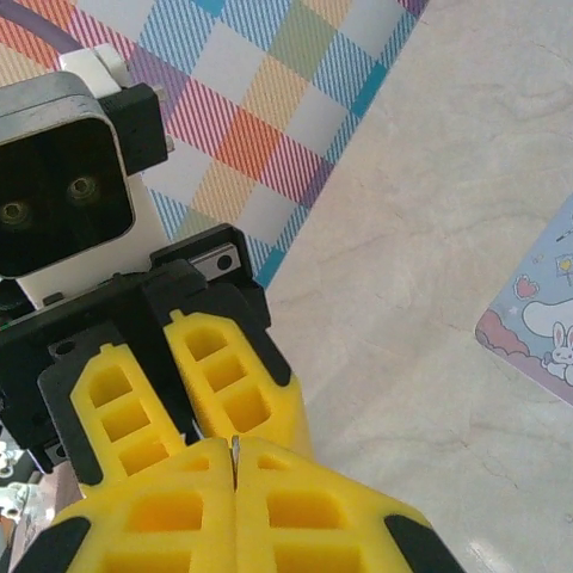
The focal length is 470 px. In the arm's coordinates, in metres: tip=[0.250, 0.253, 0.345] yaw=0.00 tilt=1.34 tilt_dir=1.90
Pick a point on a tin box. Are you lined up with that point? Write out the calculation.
Tin box: at (567, 313)
Spot straight below the gripper: right of the picture
Gap right in the picture ~ 0.007 m, after correcting for the viewing angle (in raw pixels, the point is left of the landing spot)
Gap up in the picture ~ 0.147 m
Picture right, in the arm's axes = (cos(yaw), sin(yaw)) = (cos(0.00), sin(0.00)) = (1.000, 0.000)
Picture up, in the arm's axes = (-sin(yaw), cos(yaw)) = (0.000, 1.000)
Move = gap right * picture right + gap up * picture up = 0.007 * (1.000, 0.000) + 0.147 * (0.000, 1.000) = (0.007, 0.147) m
Target = tip + move = (0.250, 0.253) + (0.007, 0.147) = (0.257, 0.400) m
Length of the move = sqrt(0.007**2 + 0.147**2) = 0.147 m
Lined up (within 0.02 m)? 0.147 >= 0.02, so no
